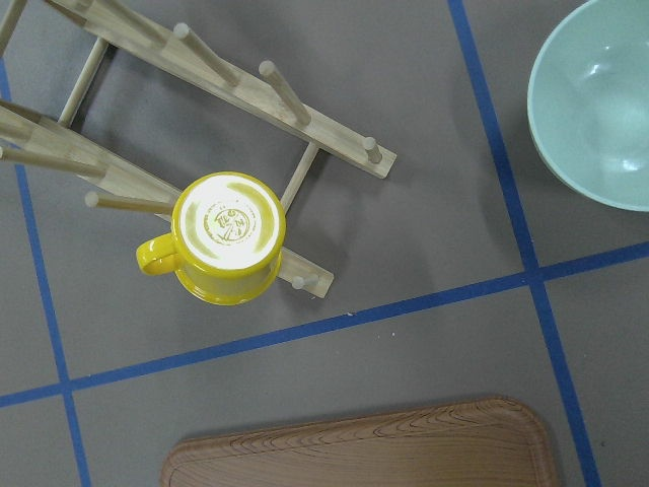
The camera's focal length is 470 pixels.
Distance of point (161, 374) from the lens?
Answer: 15.6in
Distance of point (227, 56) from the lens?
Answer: 15.3in
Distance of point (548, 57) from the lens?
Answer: 11.3in
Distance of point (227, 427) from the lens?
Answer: 15.1in
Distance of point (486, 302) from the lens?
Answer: 13.5in
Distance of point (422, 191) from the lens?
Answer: 13.9in
